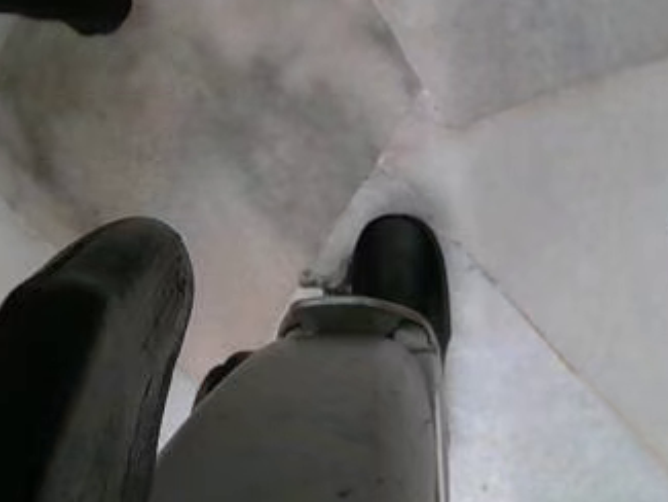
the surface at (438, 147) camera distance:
24.2 inches
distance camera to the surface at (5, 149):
25.7 inches
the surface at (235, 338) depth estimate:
25.4 inches
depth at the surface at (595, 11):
23.4 inches
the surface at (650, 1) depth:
23.3 inches
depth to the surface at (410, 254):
23.3 inches
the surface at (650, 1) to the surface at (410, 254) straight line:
9.9 inches
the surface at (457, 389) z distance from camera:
24.8 inches
